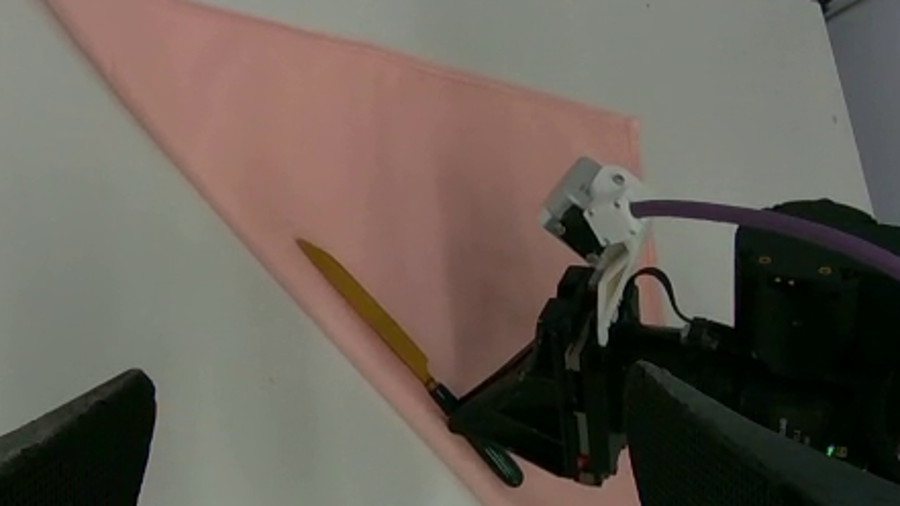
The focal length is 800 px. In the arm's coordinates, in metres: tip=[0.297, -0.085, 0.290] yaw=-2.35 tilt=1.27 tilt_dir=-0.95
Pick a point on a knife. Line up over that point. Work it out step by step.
Knife: at (370, 311)
Spot straight below the gripper: (96, 480)
Offset right in the image ≈ 0.143 m
Offset up in the image ≈ 0.104 m
Image right, in the arm's axes = (cos(yaw), sin(yaw)) = (cos(-2.35), sin(-2.35)) = (-0.703, -0.711)
Image up, in the arm's axes = (-sin(yaw), cos(yaw)) = (0.711, -0.703)
Move = offset right * image right + offset up * image up = 0.143 * (-0.703, -0.711) + 0.104 * (0.711, -0.703) = (-0.027, -0.175) m
Goal = tip + move = (0.297, -0.085) + (-0.027, -0.175) = (0.270, -0.260) m
Length of the move = sqrt((-0.027)^2 + (-0.175)^2) = 0.177 m
Lined up to begin with (within 0.02 m)? 0.177 >= 0.02, so no
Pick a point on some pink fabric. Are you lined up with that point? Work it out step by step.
Pink fabric: at (415, 168)
Spot straight below the gripper: (96, 480)
Offset right in the image ≈ 0.176 m
Offset up in the image ≈ 0.206 m
Image right, in the arm's axes = (cos(yaw), sin(yaw)) = (cos(-2.35), sin(-2.35)) = (-0.703, -0.711)
Image up, in the arm's axes = (-sin(yaw), cos(yaw)) = (0.711, -0.703)
Move = offset right * image right + offset up * image up = 0.176 * (-0.703, -0.711) + 0.206 * (0.711, -0.703) = (0.023, -0.270) m
Goal = tip + move = (0.297, -0.085) + (0.023, -0.270) = (0.320, -0.355) m
Length of the move = sqrt(0.023^2 + (-0.270)^2) = 0.271 m
Lined up (within 0.02 m)? 0.271 >= 0.02, so no
